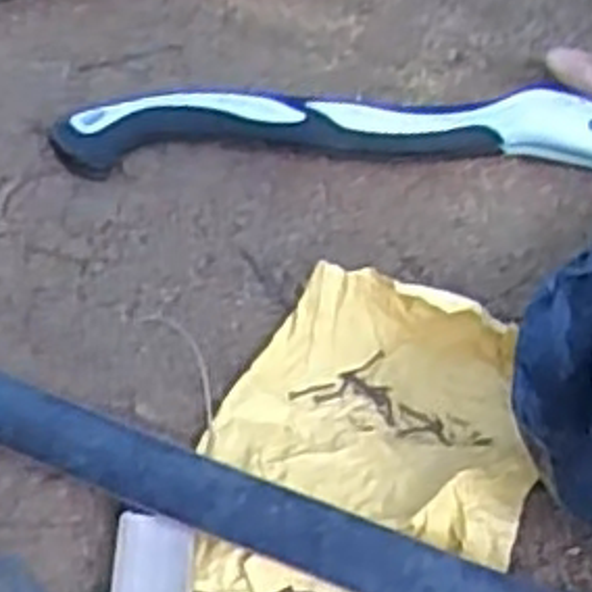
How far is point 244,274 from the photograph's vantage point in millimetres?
640

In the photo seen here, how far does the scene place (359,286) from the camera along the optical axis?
0.599 meters

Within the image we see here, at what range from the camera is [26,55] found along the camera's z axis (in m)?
0.803

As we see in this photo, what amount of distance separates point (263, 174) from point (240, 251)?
6.4cm

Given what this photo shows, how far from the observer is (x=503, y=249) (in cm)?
62.9

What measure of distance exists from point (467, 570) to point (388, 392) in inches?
4.46

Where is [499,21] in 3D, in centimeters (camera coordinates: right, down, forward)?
(13.5, -18.2, 78.4)

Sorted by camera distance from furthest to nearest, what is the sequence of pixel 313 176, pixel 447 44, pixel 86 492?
1. pixel 447 44
2. pixel 313 176
3. pixel 86 492

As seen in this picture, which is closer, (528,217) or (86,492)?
(86,492)

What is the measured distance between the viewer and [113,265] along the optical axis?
65.3 centimetres

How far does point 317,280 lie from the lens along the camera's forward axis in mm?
604

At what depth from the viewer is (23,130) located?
733 mm

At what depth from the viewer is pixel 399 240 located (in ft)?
2.109

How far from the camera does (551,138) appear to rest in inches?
25.82

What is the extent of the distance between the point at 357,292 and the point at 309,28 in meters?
0.270

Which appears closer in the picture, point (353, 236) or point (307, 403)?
point (307, 403)

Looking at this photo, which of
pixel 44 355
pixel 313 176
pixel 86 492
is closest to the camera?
pixel 86 492

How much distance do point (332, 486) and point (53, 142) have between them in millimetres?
280

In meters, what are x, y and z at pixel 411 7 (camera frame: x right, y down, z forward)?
(0.078, -0.195, 0.802)

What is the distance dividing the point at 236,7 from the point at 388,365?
33.2cm

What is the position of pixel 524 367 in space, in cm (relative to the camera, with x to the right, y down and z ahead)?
(9.6, 3.1, 50.7)

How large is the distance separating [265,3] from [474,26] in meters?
0.147

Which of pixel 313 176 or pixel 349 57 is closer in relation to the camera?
pixel 313 176
